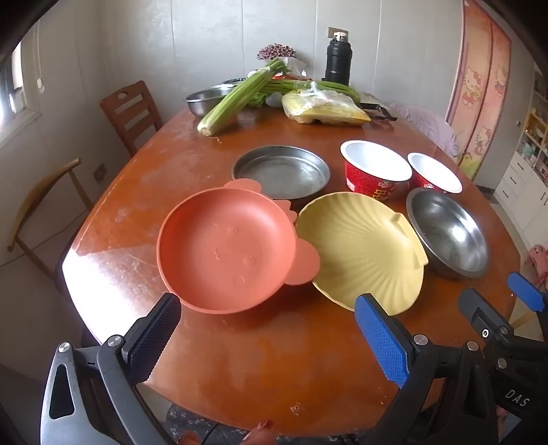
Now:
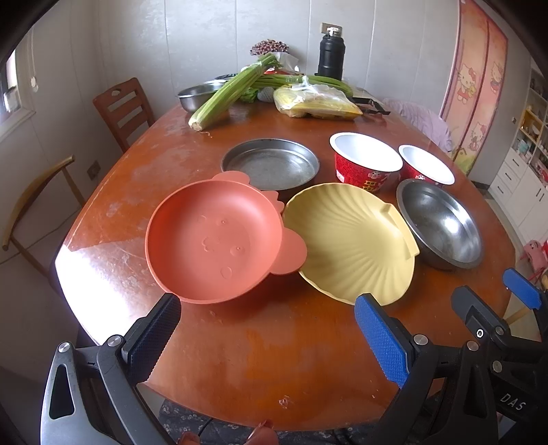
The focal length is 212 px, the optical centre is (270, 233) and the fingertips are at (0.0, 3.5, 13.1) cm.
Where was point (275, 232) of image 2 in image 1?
[289, 242]
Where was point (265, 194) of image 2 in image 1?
[278, 203]
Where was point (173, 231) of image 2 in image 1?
[184, 239]
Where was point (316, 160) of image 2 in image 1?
[327, 168]
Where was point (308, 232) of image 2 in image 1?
[319, 241]
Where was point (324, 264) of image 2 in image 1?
[335, 273]
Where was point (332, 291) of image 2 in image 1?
[343, 300]
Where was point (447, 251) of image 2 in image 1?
[454, 260]
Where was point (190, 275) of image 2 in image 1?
[202, 284]
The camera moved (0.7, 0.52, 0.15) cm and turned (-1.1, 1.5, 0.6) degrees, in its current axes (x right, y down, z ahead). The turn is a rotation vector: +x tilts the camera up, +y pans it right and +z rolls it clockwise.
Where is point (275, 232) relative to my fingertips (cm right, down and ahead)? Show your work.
Same point in image 1: (289, 242)
Lens distortion: small
Corrected for the turn = (289, 242) rotated by (1.1, -1.5, -0.6) degrees = (283, 238)
Shift in x = 283 - 275 = 8 px, too small to triangulate
Estimated depth ≈ 19.2 cm
Right of the camera = (x - centre x) × depth / focal length = (275 - 270) × 19.2 / 212 = 0.5 cm
Down from the camera = (y - centre y) × depth / focal length = (232 - 233) × 19.2 / 212 = -0.1 cm
Offset = (right, down, depth) - fingertips = (0.5, -0.1, 19.2) - (0.0, 3.5, 13.1) = (0.5, -3.6, 6.1) cm
Between the fingers? no
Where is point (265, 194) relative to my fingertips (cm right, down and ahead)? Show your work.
Same point in image 1: (278, 203)
Lens distortion: small
Corrected for the turn = (278, 203) rotated by (1.1, -1.5, -0.6) degrees = (272, 199)
Shift in x = 272 - 265 = 7 px, too small to triangulate
Estimated depth ≈ 22.0 cm
Right of the camera = (x - centre x) × depth / focal length = (265 - 270) × 22.0 / 212 = -0.5 cm
Down from the camera = (y - centre y) × depth / focal length = (194 - 233) × 22.0 / 212 = -4.0 cm
Offset = (right, down, depth) - fingertips = (-0.5, -4.0, 22.0) - (0.0, 3.5, 13.1) = (-0.5, -7.5, 8.9) cm
Between the fingers? no
